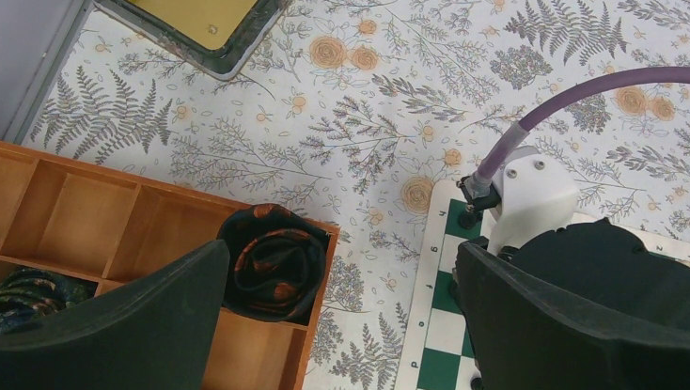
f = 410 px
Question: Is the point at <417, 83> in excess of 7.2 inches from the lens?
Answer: Yes.

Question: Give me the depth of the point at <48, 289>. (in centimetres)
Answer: Somewhere near 30.7 centimetres.

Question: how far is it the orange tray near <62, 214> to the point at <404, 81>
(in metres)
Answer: The distance is about 0.359 metres.

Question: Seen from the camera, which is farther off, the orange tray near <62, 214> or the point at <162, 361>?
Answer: That's the orange tray near <62, 214>.

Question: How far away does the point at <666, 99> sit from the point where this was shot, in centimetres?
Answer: 47.4 centimetres from the camera.

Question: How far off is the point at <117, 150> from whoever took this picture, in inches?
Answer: About 15.3 inches from the camera.

